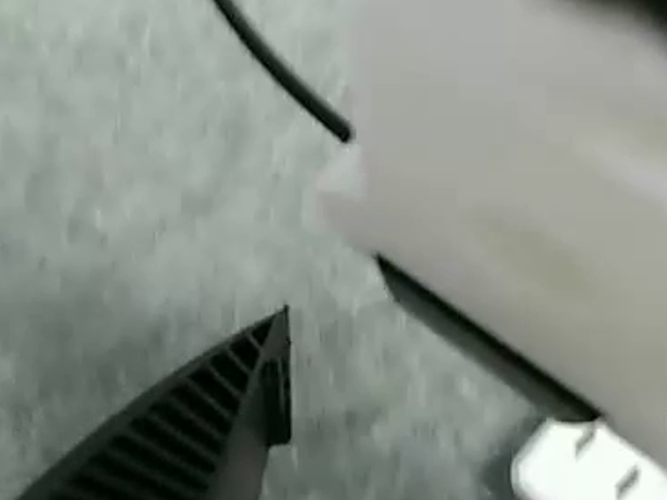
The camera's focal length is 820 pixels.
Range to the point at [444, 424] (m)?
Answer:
0.201
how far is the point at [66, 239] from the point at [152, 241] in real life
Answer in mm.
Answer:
32
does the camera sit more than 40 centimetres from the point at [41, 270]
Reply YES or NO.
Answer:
NO
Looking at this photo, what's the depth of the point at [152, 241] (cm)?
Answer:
25.4
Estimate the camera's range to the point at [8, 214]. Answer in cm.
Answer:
27.7
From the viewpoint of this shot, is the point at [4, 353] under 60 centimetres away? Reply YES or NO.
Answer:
YES
